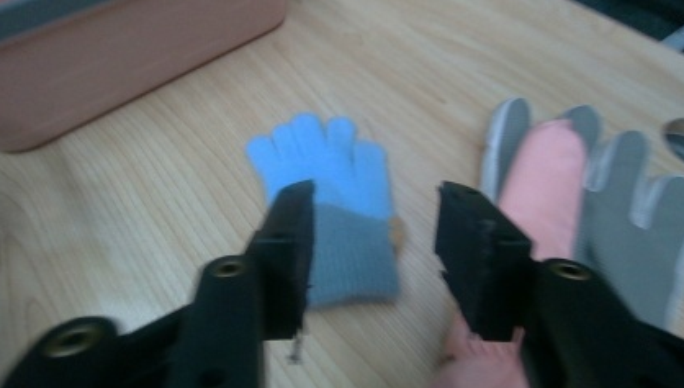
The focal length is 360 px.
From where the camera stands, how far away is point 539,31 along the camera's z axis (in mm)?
308

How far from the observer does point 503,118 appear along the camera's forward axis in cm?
21.6

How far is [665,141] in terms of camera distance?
0.245 m

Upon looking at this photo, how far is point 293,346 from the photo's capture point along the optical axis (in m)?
0.179

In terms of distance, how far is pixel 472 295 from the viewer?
0.079 metres

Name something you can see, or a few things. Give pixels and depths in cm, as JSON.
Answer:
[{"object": "grey cuff", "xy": [355, 257], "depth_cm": 18.8}, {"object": "pink tray", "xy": [118, 48], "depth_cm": 23.3}]

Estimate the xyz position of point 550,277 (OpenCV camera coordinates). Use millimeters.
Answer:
(39, 15, 66)

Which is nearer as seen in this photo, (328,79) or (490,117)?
(490,117)

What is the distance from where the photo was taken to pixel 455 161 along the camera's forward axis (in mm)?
237

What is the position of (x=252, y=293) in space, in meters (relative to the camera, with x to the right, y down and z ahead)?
(-0.016, 0.018, 0.063)

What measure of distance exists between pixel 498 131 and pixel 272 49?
19.4 centimetres

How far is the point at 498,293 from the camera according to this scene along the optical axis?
75 mm

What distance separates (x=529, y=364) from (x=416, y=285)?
0.133 meters

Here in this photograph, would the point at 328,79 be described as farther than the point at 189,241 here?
Yes

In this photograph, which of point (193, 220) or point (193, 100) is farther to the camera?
point (193, 100)

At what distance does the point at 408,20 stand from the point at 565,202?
22.7 cm

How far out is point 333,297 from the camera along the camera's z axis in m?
0.177

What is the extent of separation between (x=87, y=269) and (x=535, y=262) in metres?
0.227
